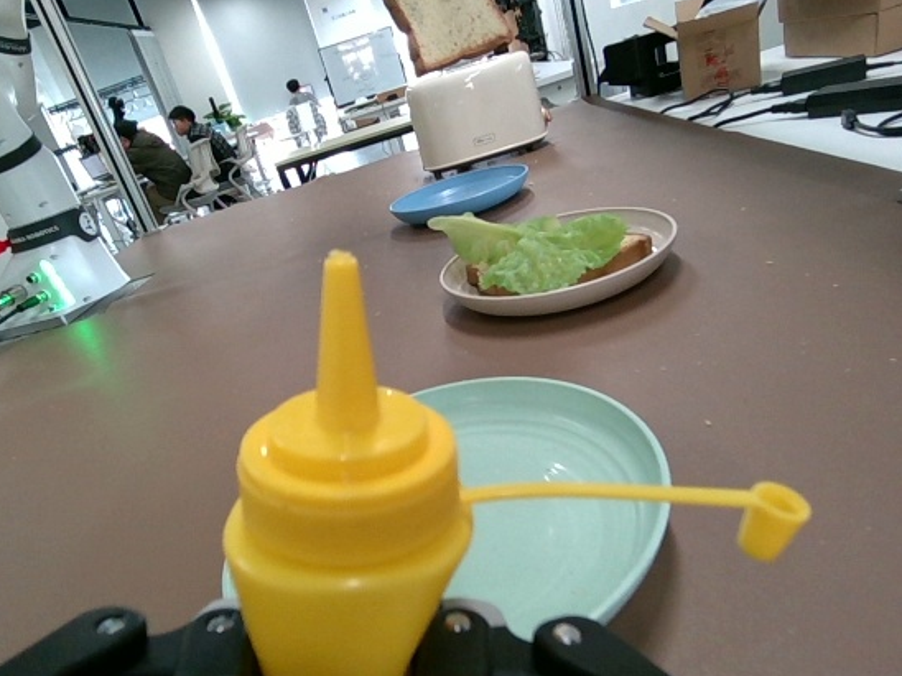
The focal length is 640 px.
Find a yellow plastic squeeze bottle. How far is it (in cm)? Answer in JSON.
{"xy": [349, 523], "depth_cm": 9.4}
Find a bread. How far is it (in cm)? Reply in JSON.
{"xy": [634, 250], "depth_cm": 50.5}
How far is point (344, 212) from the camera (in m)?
1.11
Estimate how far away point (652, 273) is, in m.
0.50
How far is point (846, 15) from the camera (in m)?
1.07
